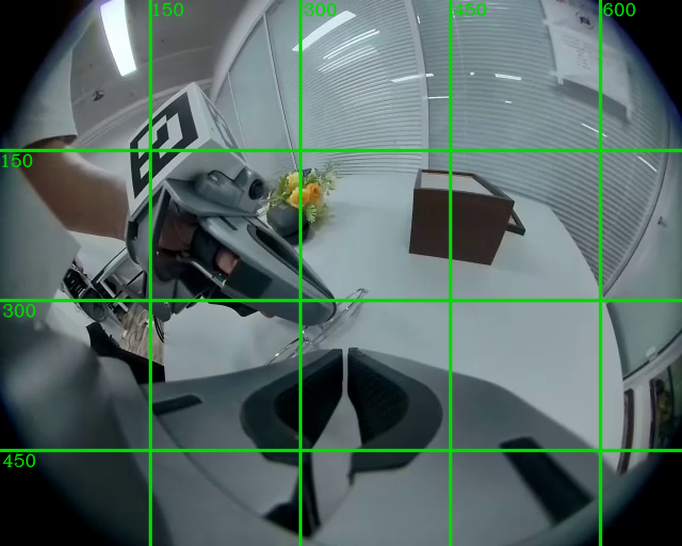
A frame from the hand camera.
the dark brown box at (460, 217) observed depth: 17 centimetres.
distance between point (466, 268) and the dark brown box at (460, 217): 7 centimetres.
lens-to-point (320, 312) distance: 11 centimetres.
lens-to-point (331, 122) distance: 80 centimetres.
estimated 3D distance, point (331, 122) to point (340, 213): 88 centimetres.
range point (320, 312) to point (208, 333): 19 centimetres.
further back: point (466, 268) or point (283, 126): Point (283, 126).
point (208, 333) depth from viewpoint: 18 centimetres.
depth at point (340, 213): 40 centimetres.
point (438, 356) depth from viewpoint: 12 centimetres.
